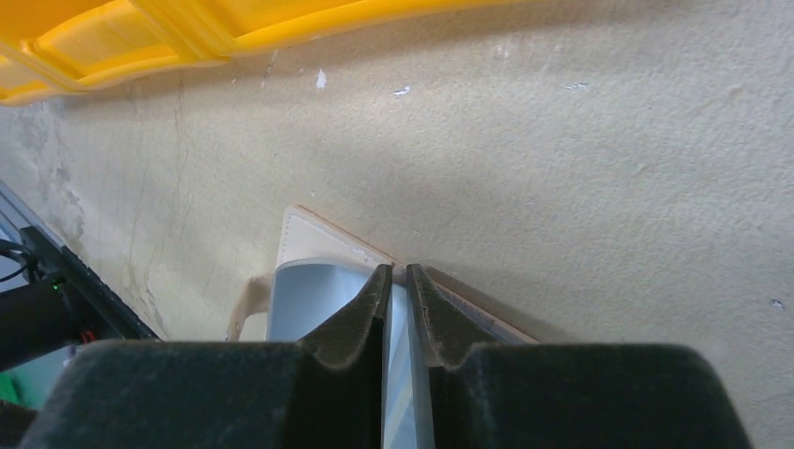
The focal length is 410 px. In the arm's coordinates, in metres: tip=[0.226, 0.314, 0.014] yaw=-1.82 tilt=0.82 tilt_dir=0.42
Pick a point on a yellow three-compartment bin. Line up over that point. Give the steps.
Yellow three-compartment bin: at (80, 46)
Going straight down, the gripper lands at: (409, 267)
Offset right in the image: about -0.130 m
Offset up in the image: about 0.084 m
Image right, in the arm's axes = (cos(yaw), sin(yaw)) = (cos(-1.82), sin(-1.82)) = (-0.247, -0.969)
Image up, in the arm's axes = (-sin(yaw), cos(yaw)) = (0.969, -0.247)
Move = offset right * image right + offset up * image up = -0.130 * (-0.247, -0.969) + 0.084 * (0.969, -0.247) = (0.114, 0.105) m
Goal = tip + move = (0.226, 0.314) + (0.114, 0.105) = (0.340, 0.419) m
Length of the move = sqrt(0.114^2 + 0.105^2) = 0.155 m
Lined up already (within 0.02 m)? 0.155 >= 0.02, so no
